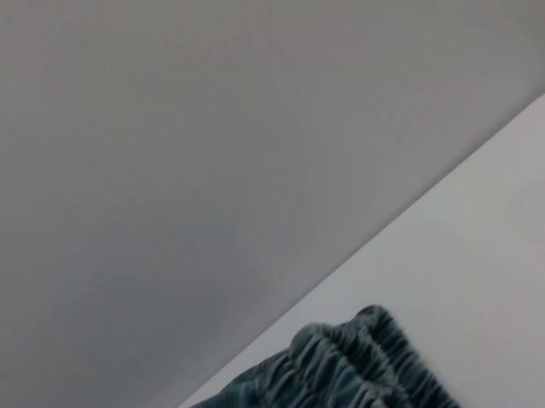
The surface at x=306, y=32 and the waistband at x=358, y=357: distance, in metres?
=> approx. 0.194 metres
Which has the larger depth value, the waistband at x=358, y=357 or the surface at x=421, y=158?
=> the surface at x=421, y=158
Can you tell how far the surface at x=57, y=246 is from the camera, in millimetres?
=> approx. 319 millimetres
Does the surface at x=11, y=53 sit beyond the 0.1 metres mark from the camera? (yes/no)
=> yes
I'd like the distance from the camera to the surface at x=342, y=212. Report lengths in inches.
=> approx. 14.8 inches
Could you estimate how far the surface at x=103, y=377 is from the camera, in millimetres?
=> approx. 381 millimetres
